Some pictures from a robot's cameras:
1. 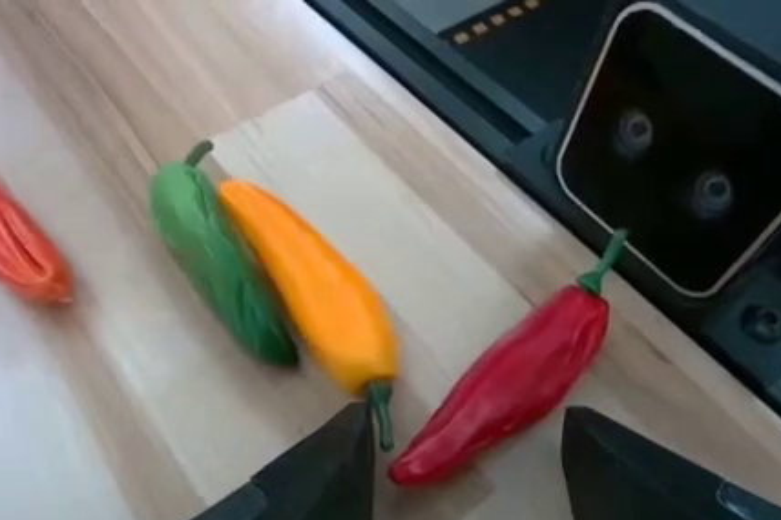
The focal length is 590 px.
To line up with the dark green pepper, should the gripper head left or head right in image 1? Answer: Left.
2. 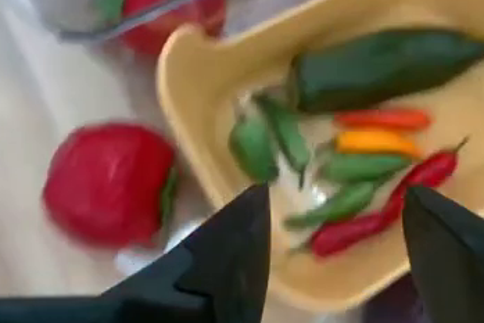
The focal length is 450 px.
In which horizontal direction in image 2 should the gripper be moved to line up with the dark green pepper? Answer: Right.
